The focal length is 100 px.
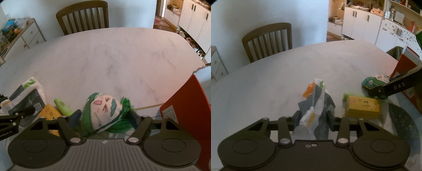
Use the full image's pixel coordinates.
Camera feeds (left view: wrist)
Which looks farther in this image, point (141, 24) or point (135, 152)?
point (141, 24)

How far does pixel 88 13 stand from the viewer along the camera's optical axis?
0.653 meters

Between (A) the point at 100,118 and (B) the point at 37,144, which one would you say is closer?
(B) the point at 37,144

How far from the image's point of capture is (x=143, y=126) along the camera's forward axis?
0.073 metres

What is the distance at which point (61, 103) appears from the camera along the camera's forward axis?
0.161m

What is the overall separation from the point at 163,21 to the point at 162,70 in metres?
2.580

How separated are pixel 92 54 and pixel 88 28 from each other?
0.712 metres

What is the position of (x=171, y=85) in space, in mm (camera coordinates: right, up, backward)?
(136, 7, -169)

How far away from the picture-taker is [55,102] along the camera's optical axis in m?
0.162

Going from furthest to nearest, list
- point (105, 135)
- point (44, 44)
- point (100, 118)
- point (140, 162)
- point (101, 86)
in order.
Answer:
point (44, 44) → point (101, 86) → point (105, 135) → point (100, 118) → point (140, 162)

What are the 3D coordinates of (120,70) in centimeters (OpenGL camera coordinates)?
(3.2, 3.6, -19.8)

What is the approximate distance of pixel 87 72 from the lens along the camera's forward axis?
204 millimetres

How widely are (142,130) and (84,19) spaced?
0.917m

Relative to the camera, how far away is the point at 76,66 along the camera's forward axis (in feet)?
0.711

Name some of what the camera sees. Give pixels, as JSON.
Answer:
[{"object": "package", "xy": [28, 94]}, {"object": "red box", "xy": [190, 105]}, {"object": "plush toy", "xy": [105, 109]}]

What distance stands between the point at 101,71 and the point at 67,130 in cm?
15.2

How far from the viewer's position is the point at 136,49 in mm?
225

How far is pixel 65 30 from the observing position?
71.6 cm
